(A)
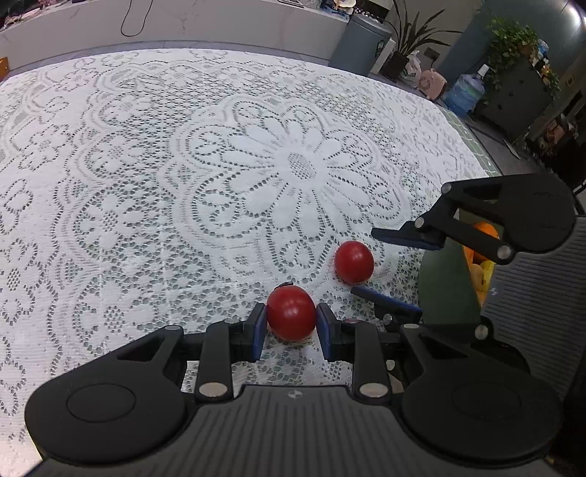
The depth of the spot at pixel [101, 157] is 191 mm.
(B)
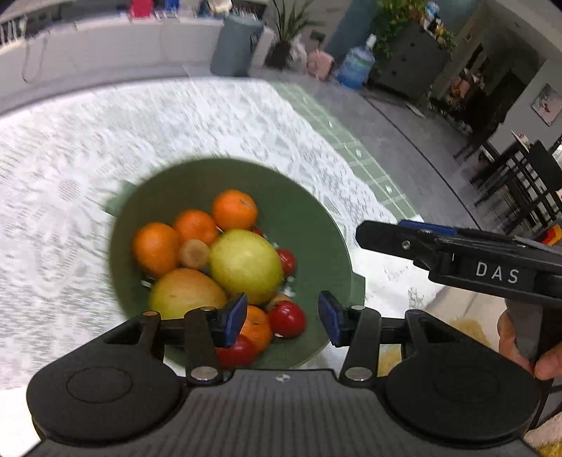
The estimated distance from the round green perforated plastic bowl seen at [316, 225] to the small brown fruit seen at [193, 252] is 120 mm.
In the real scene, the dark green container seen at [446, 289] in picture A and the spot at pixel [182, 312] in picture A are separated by 182 mm, point to point.
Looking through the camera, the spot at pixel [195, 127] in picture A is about 243 mm away.
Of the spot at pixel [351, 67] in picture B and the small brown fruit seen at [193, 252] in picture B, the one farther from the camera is the spot at pixel [351, 67] in picture B.
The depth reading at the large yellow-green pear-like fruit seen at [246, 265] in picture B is 215 mm.
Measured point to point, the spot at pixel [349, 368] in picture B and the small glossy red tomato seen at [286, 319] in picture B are 153 mm apart.
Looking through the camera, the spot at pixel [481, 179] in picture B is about 2135 mm away.
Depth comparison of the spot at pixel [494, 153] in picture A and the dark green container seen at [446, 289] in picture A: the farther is the spot at pixel [494, 153] in picture A.
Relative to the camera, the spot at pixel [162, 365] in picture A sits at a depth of 67 mm.
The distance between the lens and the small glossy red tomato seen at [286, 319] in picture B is 212 mm.
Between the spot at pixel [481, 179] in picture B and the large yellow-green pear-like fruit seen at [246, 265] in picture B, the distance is 2932 mm.
